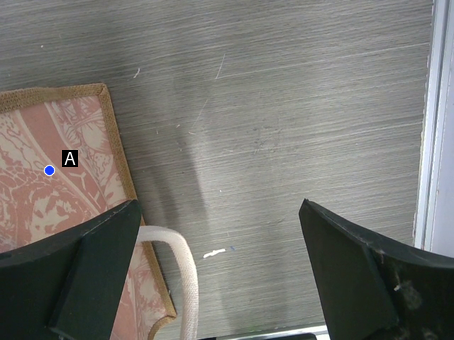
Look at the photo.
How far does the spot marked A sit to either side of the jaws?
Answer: 4.4 in left
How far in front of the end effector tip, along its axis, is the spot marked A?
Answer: 1.4 in
